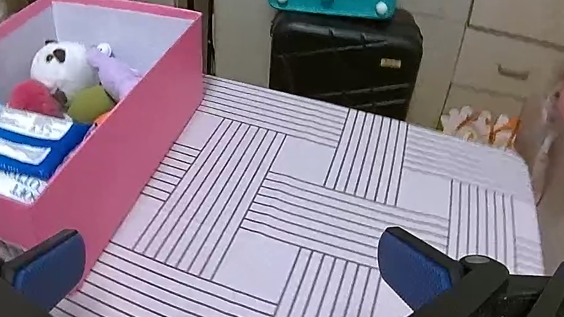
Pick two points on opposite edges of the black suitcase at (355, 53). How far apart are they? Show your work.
Real span ≈ 35.2 cm
Endpoints: (271, 34), (417, 68)
Apparent span = √((417 - 271)² + (68 - 34)²) = 150 px
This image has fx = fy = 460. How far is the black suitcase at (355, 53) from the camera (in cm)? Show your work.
Depth = focal length × real span / apparent span = 460 × 35.2 / 150 = 107.9 cm
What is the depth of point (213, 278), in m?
0.349
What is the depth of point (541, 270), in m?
0.340
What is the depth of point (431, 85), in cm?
123.6
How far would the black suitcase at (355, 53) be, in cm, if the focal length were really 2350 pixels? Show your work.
Depth = focal length × real span / apparent span = 2350 × 35.2 / 150 = 551.5 cm
